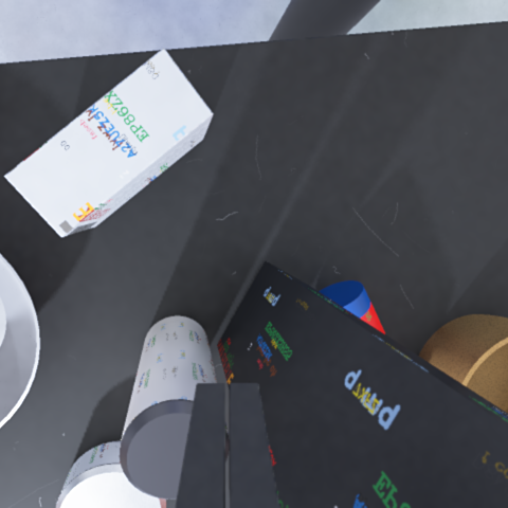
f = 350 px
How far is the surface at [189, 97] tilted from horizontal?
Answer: 0°.
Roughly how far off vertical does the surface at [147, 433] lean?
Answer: 90°.
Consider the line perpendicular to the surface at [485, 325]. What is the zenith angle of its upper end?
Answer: 86°.
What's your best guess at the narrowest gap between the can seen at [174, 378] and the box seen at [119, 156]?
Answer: 0.09 m.
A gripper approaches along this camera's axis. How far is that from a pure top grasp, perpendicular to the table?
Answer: 15°.
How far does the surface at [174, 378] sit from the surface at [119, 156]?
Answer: 0.12 m.
